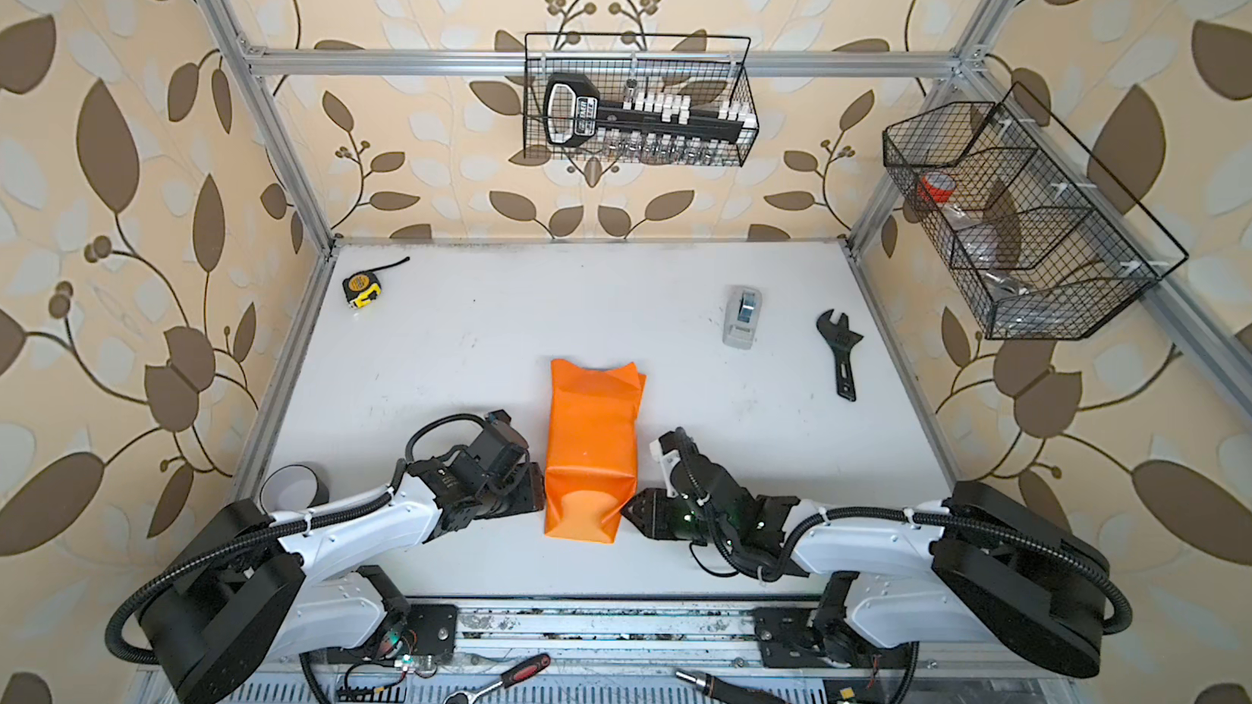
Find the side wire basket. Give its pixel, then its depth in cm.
(1008, 201), 81.3 cm
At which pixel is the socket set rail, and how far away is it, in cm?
(575, 116), 86.2 cm
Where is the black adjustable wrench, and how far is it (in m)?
(839, 334), 1.058 m
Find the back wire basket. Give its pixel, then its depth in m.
(589, 99), 0.832 m
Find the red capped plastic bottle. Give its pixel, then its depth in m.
(938, 187), 0.891 m
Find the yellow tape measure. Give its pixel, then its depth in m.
(360, 288), 1.102 m
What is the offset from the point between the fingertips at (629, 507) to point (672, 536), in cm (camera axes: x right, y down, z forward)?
4.8, 0.5, -9.1
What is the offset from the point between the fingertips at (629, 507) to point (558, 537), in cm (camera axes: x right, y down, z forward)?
-11.0, 4.0, -1.3
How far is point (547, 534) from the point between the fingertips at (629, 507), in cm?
13.1
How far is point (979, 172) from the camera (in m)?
0.867
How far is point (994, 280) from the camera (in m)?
0.747
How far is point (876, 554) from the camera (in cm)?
52.4
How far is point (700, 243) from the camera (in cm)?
123.0
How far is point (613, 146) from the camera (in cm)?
89.3
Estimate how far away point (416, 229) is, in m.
1.244
